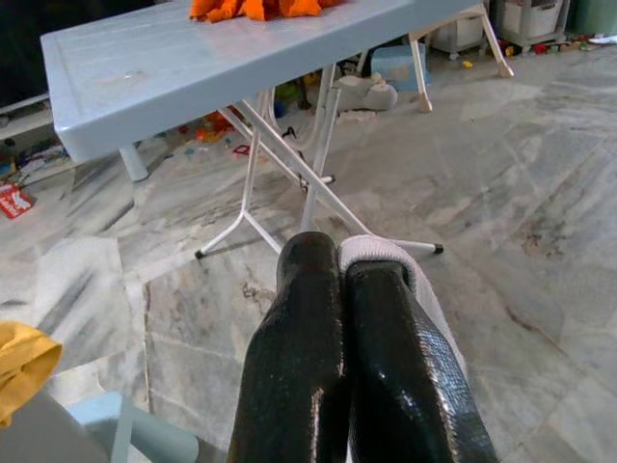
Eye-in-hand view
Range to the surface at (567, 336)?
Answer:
About 920 millimetres.
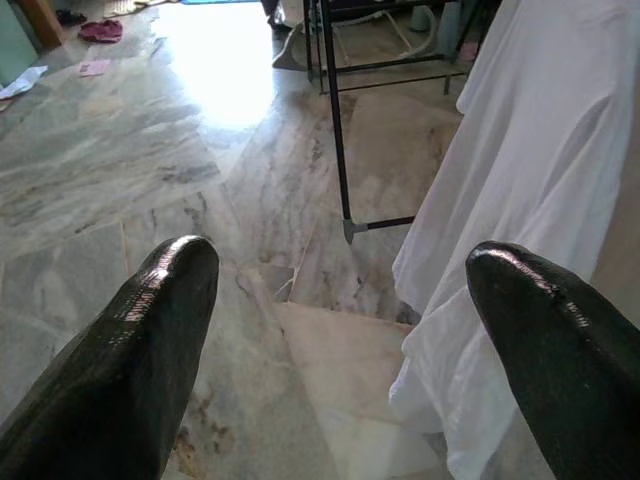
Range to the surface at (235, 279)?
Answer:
About 1002 millimetres.
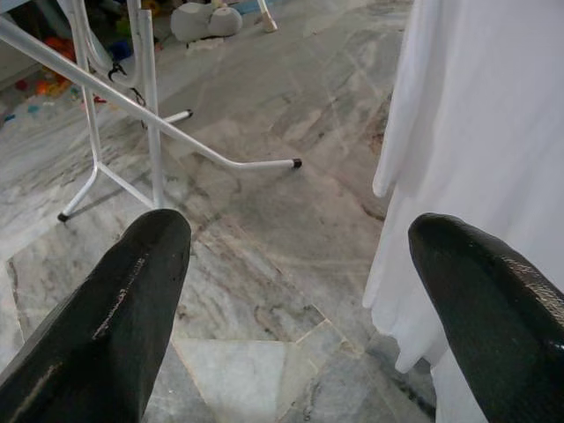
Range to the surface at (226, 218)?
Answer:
About 1069 millimetres.
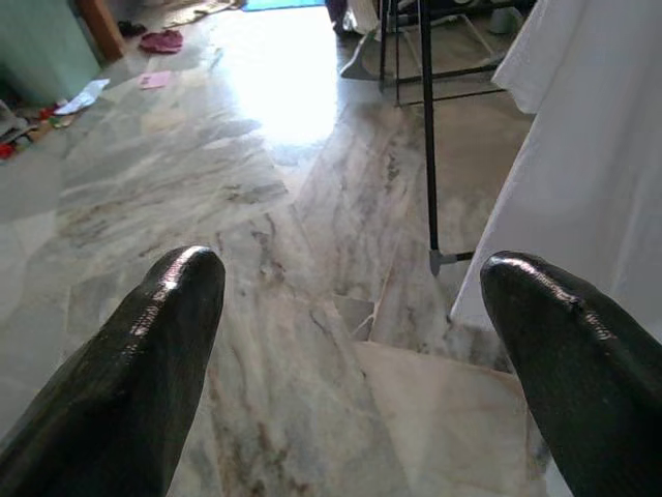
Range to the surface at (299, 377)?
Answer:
About 865 millimetres.
